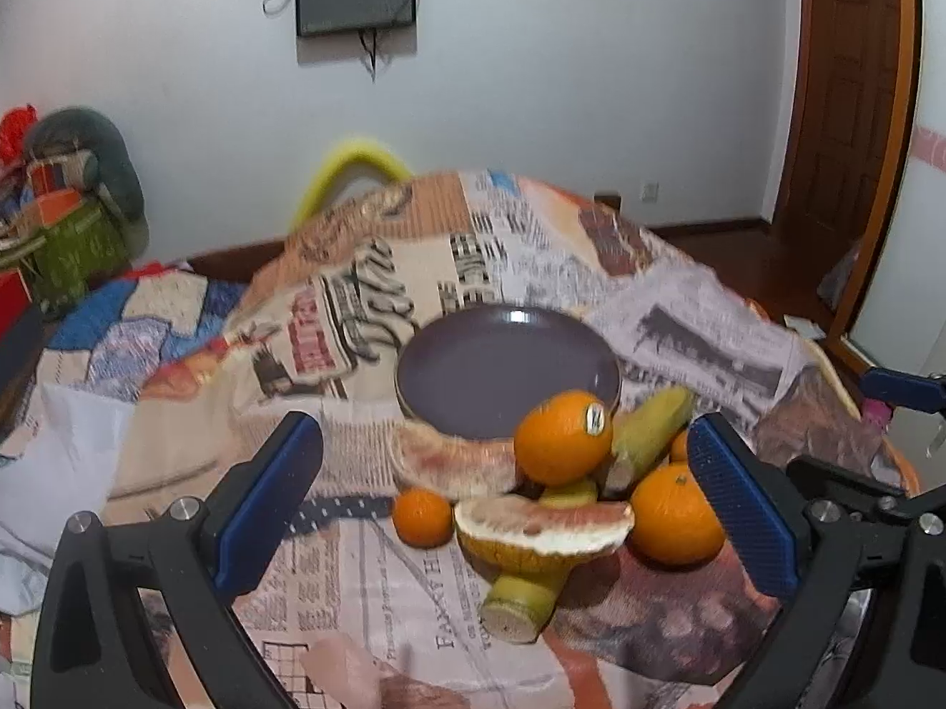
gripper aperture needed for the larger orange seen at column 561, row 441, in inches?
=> Width-wise, the larger orange seen at column 561, row 441 comes in at 2.4 in.
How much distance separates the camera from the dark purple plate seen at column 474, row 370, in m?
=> The range from the camera to the dark purple plate seen at column 474, row 370 is 0.393 m.
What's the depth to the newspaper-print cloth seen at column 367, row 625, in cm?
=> From where the picture was taken, the newspaper-print cloth seen at column 367, row 625 is about 18.2 cm away.
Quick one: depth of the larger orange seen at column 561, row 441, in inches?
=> From the lens, the larger orange seen at column 561, row 441 is about 9.3 in away.
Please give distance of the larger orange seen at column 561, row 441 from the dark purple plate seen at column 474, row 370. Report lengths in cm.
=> The larger orange seen at column 561, row 441 and the dark purple plate seen at column 474, row 370 are 16.7 cm apart.
